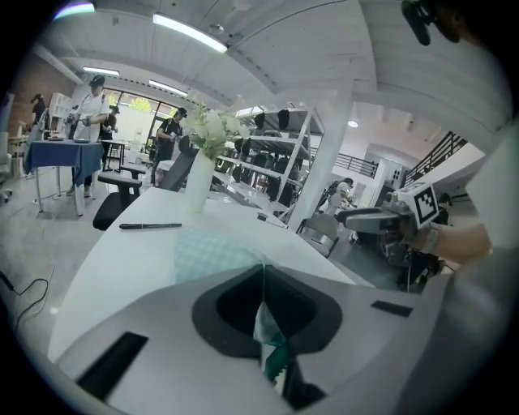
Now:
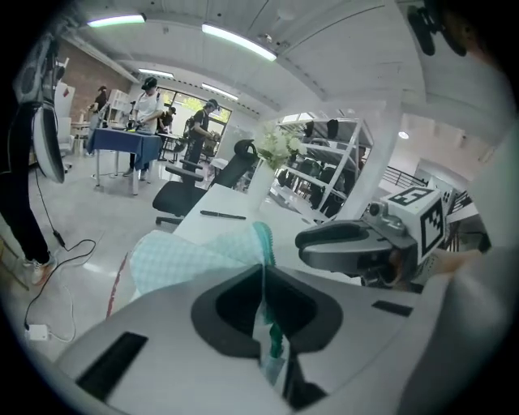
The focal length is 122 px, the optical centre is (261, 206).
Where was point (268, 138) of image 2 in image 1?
[197, 118]
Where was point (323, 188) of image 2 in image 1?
[278, 179]
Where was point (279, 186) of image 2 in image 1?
[235, 183]
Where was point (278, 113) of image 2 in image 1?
[229, 108]
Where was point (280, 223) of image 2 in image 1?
[231, 222]
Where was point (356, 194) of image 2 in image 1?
[311, 181]
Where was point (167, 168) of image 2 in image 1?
[101, 178]
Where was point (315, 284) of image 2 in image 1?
on the gripper
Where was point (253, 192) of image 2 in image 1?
[191, 190]
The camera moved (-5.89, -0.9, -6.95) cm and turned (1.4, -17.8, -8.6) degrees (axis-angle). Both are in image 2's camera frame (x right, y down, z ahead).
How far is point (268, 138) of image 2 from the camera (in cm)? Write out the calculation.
Match in image 1: (197, 118)
Lens distortion: too large to triangulate
Depth by eye: about 34.4 cm
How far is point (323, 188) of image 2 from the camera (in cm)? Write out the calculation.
Match in image 1: (278, 179)
Lens distortion: small
With the camera's turn undone = (278, 179) rotated by (-1.4, 17.8, 8.6) degrees = (324, 186)
Parallax in y = 186 - 188 = -2 px, too small to triangulate
Depth by eye: about 128.1 cm
